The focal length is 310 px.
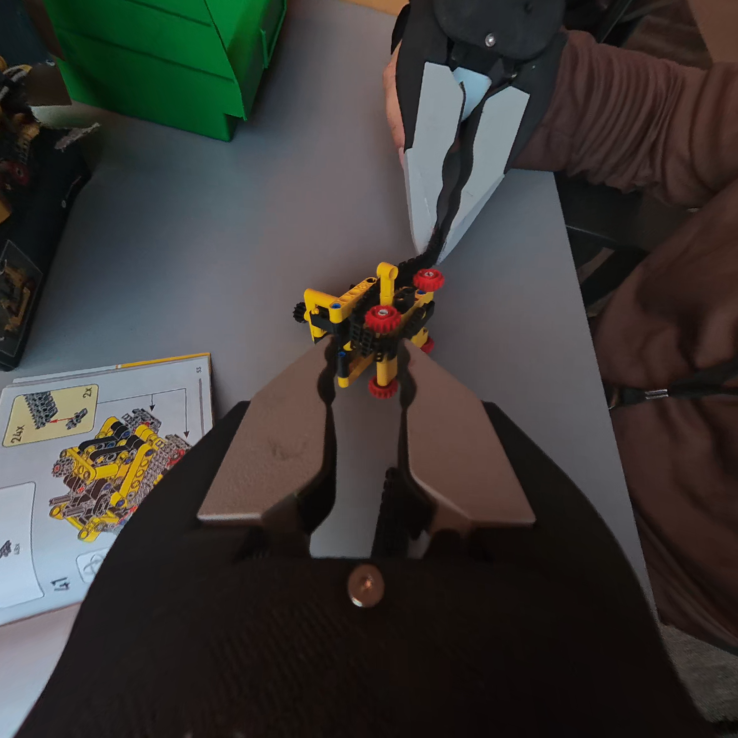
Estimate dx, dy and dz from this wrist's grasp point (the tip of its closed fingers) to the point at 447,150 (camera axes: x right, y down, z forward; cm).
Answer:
(4.7, -11.3, 2.9)

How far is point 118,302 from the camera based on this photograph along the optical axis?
195 millimetres

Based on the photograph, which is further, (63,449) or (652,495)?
(652,495)

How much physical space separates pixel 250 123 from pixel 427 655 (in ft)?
1.12

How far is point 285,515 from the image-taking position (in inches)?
2.57

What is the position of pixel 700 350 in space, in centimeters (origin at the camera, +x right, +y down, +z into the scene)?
(27.6, -1.6, 25.8)

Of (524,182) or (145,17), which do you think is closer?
(145,17)

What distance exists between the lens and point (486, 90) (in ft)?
0.62

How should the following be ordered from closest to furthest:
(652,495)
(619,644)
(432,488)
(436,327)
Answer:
(619,644) < (432,488) < (436,327) < (652,495)

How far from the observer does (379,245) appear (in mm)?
248

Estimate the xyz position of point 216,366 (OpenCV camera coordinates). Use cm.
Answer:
(-9.7, -0.1, 19.6)

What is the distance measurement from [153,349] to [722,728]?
514 mm

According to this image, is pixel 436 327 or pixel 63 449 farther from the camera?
pixel 436 327

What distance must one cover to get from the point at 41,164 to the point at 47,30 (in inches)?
2.79

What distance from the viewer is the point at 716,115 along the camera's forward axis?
28.5 cm

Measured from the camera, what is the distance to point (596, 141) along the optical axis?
12.34 inches

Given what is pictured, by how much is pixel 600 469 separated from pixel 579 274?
1.419 ft

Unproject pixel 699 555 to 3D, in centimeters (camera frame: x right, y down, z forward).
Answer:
(24.6, 13.9, 23.1)

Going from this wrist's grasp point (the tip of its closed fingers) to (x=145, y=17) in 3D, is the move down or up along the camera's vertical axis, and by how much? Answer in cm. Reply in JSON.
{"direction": "up", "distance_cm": 18.0}

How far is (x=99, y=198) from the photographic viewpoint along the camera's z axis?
8.31 inches

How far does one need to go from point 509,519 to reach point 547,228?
1.031 feet

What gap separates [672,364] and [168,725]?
0.38m

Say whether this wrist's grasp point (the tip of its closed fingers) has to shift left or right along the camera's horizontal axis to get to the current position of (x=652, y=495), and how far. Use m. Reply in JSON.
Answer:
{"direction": "right", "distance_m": 0.239}

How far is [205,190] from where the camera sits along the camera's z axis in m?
0.23

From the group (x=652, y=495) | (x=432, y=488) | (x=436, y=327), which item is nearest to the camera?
(x=432, y=488)

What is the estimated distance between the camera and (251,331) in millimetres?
207

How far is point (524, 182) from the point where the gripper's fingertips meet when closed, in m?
0.27
